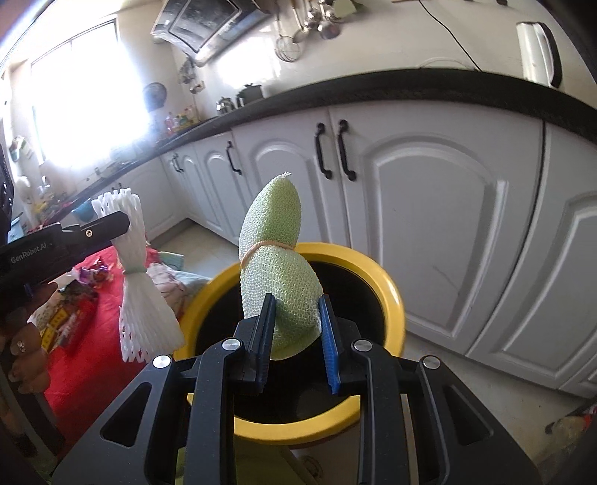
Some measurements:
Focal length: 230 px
[INFO] the cabinets seen at x=428, y=208 depth estimate: 36 centimetres
[INFO] pixel x=167, y=122 depth estimate: 161 centimetres
[INFO] pixel x=153, y=169 depth estimate: 148 centimetres
[INFO] pixel x=453, y=301 depth estimate: 42 centimetres
[INFO] pixel x=287, y=287 depth estimate: 12 centimetres
